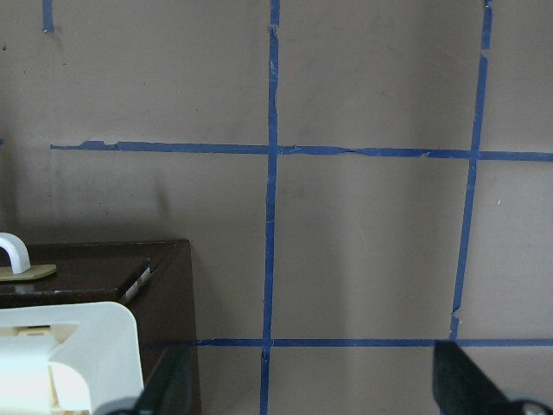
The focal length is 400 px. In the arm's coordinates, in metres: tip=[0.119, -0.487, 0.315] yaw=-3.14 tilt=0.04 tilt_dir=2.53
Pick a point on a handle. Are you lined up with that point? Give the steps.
Handle: at (15, 250)
Spot straight below the gripper: (280, 225)
Error right in the picture ≈ -0.233 m
Error up in the picture ≈ 0.004 m
Picture right, in the arm's axes = (cos(yaw), sin(yaw)) = (cos(-3.14), sin(-3.14)) = (-1.000, -0.002)
Picture up, in the arm's axes = (-sin(yaw), cos(yaw)) = (0.002, -1.000)
Move = error right * picture right + error up * picture up = -0.233 * (-1.000, -0.002) + 0.004 * (0.002, -1.000) = (0.233, -0.004) m
Target = tip + move = (0.119, -0.487) + (0.233, -0.004) = (0.352, -0.491) m
Distance to move = sqrt(0.233^2 + (-0.004)^2) = 0.233 m
Lined up (within 0.02 m)? 0.233 >= 0.02, so no
